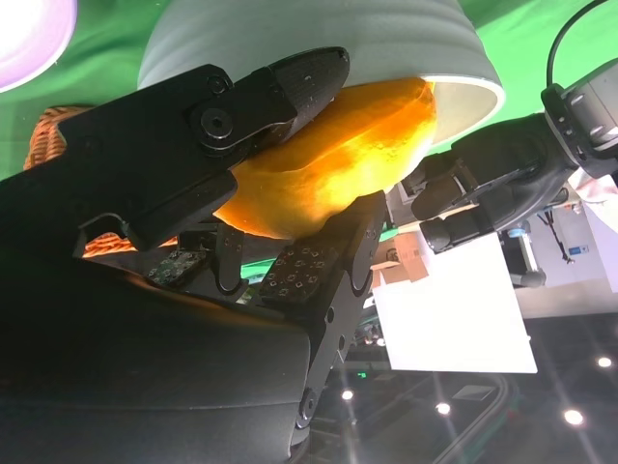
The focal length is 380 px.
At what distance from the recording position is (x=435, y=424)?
3.933 m

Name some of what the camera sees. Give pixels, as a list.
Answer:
- bowl [319, 40]

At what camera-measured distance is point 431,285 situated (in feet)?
8.178

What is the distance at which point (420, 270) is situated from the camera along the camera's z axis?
244.7 centimetres

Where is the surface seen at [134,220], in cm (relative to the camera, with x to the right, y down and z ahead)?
(-3.2, -0.2, 6.7)

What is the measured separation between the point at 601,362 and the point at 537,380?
0.576 m

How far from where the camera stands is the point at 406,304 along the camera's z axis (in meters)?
2.691

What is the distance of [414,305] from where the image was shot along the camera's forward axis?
2.637 m

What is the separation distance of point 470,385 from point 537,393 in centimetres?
78.1

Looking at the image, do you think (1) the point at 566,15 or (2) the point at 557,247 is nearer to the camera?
(1) the point at 566,15

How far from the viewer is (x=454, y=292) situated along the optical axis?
2.367 metres

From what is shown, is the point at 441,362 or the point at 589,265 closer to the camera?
the point at 441,362

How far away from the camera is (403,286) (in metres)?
2.684

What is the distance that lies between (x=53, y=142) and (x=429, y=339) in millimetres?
2661

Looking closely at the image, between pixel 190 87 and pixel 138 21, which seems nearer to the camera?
pixel 190 87

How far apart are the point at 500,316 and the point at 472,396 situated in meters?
2.371

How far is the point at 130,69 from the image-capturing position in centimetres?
24.6

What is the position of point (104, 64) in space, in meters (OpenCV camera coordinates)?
(-0.131, -0.105, 0.234)
